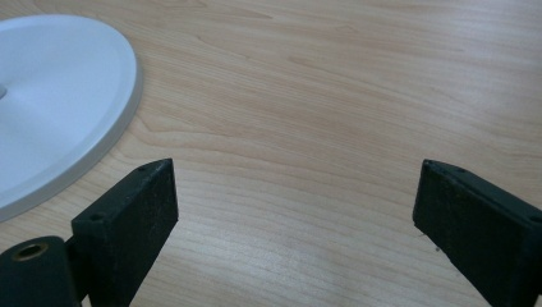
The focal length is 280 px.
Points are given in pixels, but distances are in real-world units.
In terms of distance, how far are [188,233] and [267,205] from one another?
4.9 cm

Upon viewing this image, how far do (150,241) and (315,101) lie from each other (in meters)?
0.16

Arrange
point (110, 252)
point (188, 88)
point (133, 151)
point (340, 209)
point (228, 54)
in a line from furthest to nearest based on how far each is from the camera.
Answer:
point (228, 54) → point (188, 88) → point (133, 151) → point (340, 209) → point (110, 252)

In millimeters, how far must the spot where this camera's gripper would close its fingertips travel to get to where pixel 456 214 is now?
57

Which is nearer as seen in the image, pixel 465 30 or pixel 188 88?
pixel 188 88

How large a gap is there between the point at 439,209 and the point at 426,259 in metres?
0.09

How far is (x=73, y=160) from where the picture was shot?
0.581ft

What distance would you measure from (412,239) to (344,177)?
0.05m

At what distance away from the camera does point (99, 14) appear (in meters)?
0.28

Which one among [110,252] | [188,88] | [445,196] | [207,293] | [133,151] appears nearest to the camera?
[110,252]

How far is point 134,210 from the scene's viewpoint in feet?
0.23

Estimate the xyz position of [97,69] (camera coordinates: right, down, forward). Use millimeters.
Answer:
(-138, -67, 220)

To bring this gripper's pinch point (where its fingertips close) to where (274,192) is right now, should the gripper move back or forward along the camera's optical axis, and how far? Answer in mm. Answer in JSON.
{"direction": "forward", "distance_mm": 61}

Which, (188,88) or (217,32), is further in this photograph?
(217,32)

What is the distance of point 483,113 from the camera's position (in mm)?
205

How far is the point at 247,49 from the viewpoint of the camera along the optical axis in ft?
0.81

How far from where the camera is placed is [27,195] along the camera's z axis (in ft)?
0.54

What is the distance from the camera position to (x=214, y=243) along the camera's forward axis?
0.514ft

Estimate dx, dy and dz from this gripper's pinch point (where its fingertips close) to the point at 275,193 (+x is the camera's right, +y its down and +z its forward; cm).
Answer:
(-0.6, 1.9, 6.0)

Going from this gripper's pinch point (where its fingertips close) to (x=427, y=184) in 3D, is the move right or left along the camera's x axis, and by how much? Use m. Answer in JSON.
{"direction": "right", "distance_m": 0.041}

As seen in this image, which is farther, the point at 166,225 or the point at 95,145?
the point at 95,145

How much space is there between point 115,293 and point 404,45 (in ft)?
0.90

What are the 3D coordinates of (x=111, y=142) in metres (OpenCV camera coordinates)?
(-0.111, -0.007, 0.193)

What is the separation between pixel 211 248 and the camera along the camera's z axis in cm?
15.5

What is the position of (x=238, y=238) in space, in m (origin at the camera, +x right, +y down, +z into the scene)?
(-0.018, 0.049, 0.158)

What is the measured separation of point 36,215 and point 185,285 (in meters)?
0.11

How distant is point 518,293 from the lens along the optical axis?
0.206 ft
